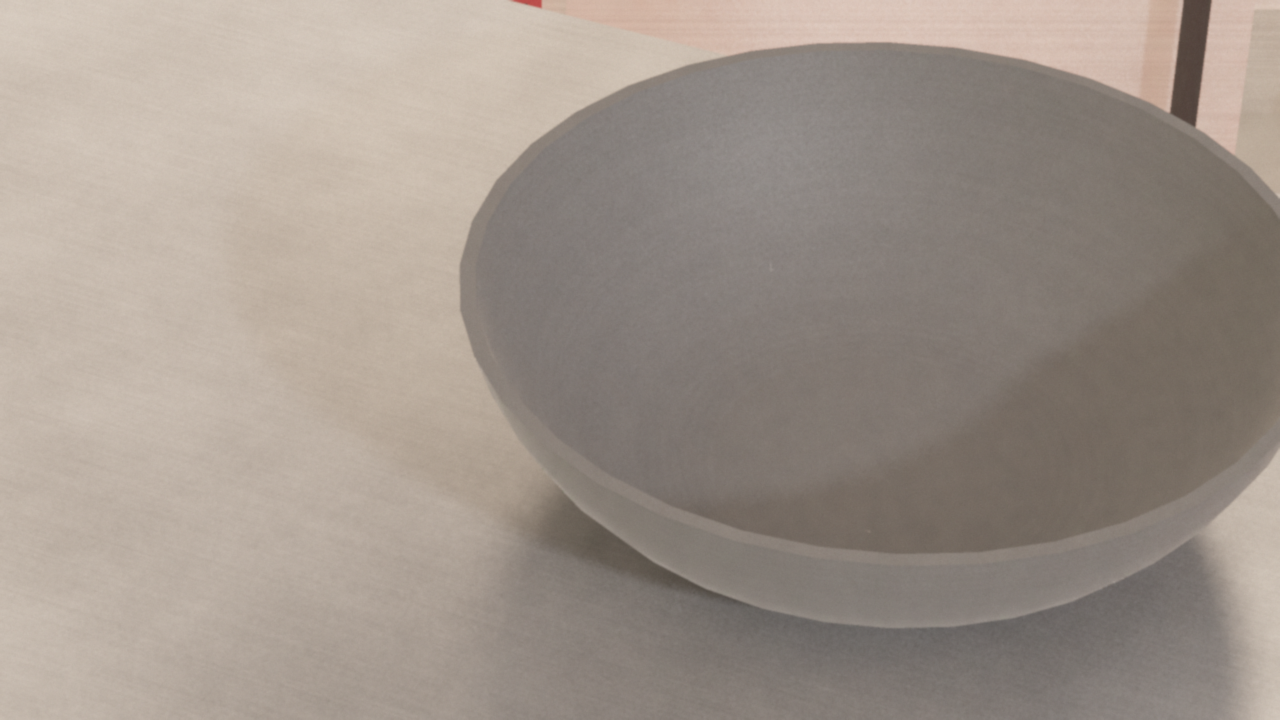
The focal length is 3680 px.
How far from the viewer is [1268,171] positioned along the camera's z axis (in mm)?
1761

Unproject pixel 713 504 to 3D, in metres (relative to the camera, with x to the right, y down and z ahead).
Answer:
(0.014, 0.027, 0.698)

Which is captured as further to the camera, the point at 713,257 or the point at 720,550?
the point at 713,257

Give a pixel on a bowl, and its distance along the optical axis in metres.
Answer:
[884, 328], 0.741 metres

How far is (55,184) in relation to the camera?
785mm

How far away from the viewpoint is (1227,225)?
28.10 inches

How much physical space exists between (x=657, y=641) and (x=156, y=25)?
234mm

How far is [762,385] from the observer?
0.727 m

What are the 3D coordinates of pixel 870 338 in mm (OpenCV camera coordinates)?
(46, -4, 739)

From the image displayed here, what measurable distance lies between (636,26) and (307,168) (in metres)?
0.681

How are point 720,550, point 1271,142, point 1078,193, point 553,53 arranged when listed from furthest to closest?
1. point 1271,142
2. point 553,53
3. point 1078,193
4. point 720,550

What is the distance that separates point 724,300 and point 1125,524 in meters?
0.134

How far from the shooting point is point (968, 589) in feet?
2.057

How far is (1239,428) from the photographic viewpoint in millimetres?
685

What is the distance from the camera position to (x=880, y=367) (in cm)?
73.2

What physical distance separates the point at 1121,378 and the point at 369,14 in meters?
0.212

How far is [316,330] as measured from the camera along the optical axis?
2.448ft

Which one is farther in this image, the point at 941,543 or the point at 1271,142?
the point at 1271,142
